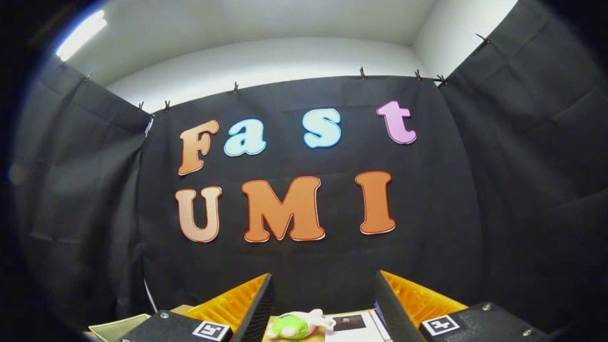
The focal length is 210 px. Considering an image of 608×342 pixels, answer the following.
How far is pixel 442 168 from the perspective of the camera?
35.92 inches

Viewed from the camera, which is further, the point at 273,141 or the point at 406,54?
the point at 406,54

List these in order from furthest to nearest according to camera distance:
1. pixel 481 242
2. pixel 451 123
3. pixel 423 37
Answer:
1. pixel 423 37
2. pixel 451 123
3. pixel 481 242

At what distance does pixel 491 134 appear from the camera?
2.481 ft

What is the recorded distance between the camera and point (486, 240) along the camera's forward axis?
69.8 cm

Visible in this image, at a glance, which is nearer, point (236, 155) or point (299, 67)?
point (236, 155)

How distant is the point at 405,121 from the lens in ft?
3.466

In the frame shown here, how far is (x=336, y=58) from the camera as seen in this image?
6.638 feet

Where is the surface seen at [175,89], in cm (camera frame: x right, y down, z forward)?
(-141.5, -103.9, 188.5)

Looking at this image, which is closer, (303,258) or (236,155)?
(303,258)

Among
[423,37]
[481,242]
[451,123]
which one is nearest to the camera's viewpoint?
[481,242]

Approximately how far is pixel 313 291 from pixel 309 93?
1.171 meters

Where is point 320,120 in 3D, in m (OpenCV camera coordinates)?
(0.081, -0.300, 1.089)

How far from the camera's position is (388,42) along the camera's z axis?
2209mm

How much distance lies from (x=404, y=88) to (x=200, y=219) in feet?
4.706

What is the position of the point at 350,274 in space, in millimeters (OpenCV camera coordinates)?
(189, 497, 793)

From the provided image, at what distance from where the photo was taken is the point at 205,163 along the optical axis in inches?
42.38

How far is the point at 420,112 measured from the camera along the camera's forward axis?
3.514 ft

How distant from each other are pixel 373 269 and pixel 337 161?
58.6 cm

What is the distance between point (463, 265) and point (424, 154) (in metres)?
0.670

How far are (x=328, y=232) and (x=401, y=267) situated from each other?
1.249 feet

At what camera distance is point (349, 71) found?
194.5 centimetres

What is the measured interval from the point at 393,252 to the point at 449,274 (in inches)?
12.63
